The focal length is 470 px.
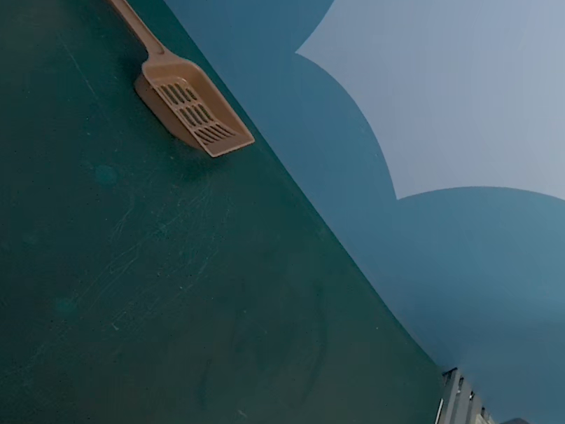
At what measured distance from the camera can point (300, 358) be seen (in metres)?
0.45

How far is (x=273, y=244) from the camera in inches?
20.33

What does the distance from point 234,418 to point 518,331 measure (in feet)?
1.36

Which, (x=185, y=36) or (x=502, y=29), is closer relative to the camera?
(x=502, y=29)

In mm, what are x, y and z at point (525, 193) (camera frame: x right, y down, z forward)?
(300, -24, 533)

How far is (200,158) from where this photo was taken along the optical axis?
51.2cm

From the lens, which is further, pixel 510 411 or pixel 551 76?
pixel 510 411

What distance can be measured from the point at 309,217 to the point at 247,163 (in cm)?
9.2

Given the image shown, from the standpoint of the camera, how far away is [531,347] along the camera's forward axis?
583 mm

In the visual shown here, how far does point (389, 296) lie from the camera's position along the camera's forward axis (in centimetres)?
66.0

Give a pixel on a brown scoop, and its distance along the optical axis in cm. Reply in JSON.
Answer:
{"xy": [186, 96], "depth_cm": 53.2}

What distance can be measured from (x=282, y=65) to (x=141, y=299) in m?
0.36

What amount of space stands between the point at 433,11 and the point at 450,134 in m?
0.13

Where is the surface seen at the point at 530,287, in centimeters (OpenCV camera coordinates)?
(32.8, 9.4, 56.1)

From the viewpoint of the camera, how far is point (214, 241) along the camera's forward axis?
18.23 inches

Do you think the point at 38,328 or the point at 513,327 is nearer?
the point at 38,328

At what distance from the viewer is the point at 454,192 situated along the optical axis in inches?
22.74

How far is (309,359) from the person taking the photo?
460 mm
